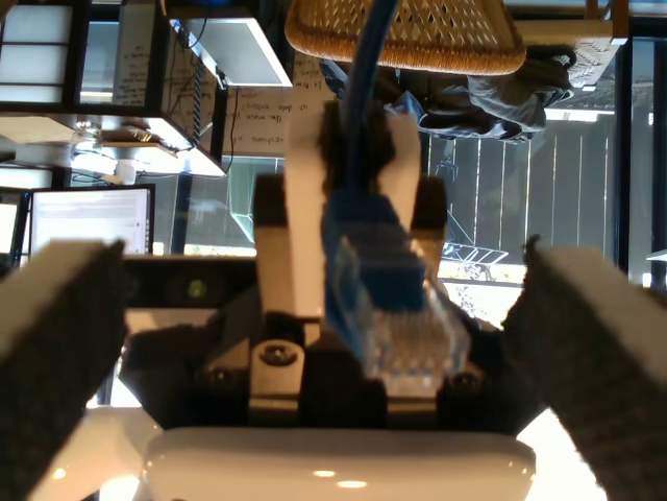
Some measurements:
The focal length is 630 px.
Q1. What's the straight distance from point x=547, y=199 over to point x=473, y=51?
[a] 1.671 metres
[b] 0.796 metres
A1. [a]

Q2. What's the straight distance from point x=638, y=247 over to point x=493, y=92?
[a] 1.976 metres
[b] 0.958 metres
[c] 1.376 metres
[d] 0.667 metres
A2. [c]

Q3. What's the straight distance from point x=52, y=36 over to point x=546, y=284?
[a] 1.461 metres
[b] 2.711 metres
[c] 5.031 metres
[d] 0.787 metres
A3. [b]

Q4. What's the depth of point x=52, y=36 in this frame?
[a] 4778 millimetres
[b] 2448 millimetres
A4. [b]

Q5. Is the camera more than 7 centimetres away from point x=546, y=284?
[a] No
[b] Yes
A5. [b]

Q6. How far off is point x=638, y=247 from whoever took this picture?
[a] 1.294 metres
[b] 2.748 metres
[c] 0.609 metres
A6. [b]

